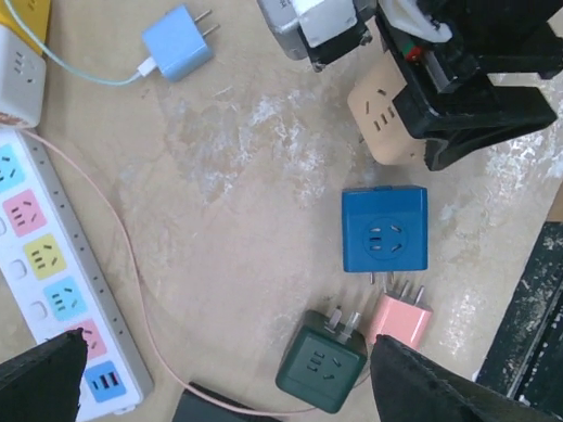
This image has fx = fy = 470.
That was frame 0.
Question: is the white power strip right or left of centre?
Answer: Left

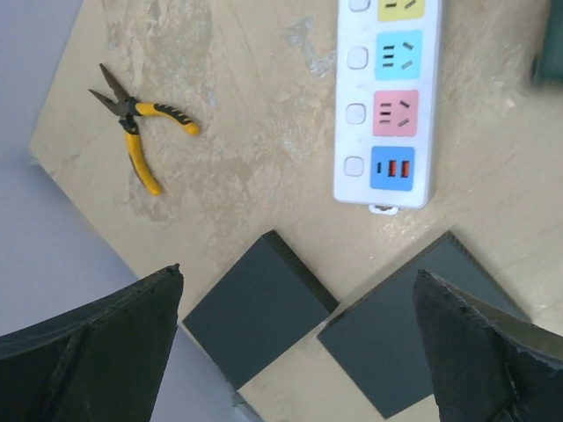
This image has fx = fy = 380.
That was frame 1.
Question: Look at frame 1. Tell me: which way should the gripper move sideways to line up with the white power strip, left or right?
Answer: Right

